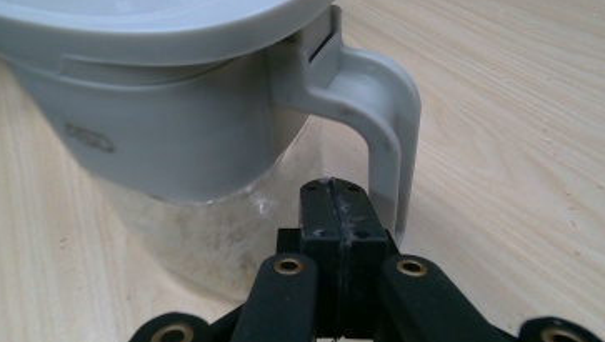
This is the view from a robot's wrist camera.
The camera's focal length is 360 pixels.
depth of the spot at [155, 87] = 6.9 centimetres.
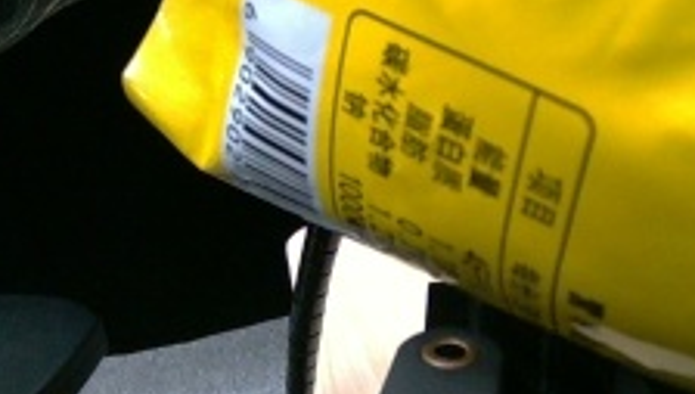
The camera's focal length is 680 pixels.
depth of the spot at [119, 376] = 143.8 centimetres.
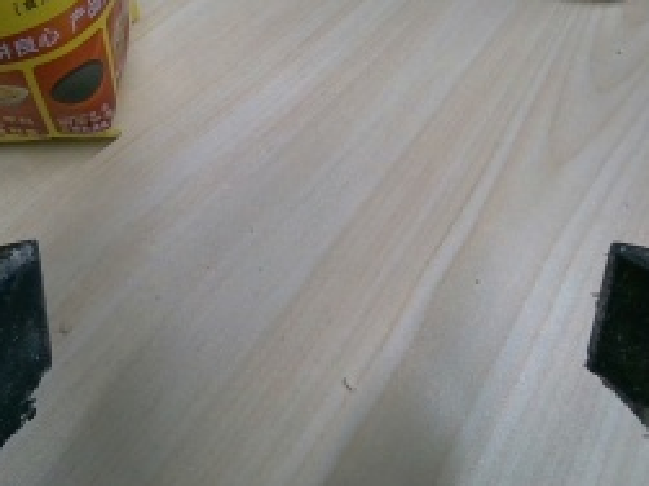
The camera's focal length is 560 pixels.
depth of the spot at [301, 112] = 15.8 centimetres.
